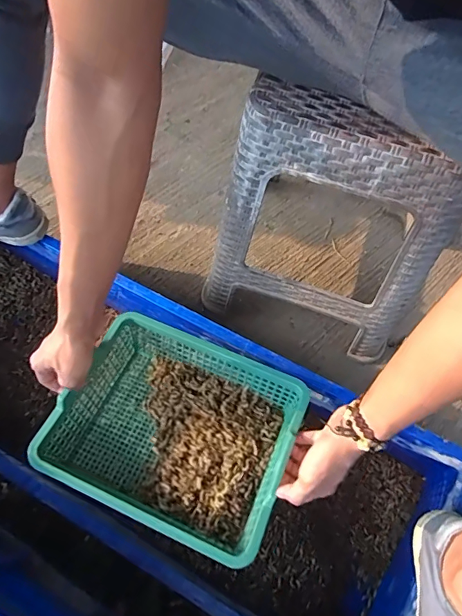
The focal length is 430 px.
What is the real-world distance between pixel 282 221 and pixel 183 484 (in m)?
0.633

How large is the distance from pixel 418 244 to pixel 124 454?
47.8 cm

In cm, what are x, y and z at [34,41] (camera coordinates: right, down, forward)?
(-21.8, -29.5, 47.7)

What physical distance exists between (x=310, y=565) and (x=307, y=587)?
30 millimetres

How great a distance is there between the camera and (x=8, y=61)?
47.1 cm

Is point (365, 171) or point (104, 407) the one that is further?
point (104, 407)

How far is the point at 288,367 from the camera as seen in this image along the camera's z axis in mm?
630

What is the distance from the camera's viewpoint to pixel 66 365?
469 mm

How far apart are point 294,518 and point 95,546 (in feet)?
1.074

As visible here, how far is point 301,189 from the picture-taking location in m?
1.025

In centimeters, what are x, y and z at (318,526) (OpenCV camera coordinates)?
(13.7, 34.1, 67.4)

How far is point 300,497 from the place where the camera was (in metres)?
0.442

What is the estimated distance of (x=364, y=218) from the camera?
99.4 centimetres

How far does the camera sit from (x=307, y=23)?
1.221 ft

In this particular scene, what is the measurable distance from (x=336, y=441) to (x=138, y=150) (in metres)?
0.330

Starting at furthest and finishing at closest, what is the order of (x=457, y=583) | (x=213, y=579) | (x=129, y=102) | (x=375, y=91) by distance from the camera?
(x=213, y=579), (x=457, y=583), (x=375, y=91), (x=129, y=102)

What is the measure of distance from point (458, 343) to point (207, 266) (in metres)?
0.657

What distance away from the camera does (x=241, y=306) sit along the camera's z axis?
34.45 inches

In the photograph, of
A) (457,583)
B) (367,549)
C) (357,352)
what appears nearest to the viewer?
(457,583)

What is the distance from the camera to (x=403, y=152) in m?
0.458

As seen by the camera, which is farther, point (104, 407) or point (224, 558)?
point (104, 407)

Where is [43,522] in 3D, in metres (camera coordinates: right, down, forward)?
(-0.312, 0.357, 0.718)

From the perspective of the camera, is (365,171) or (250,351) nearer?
(365,171)
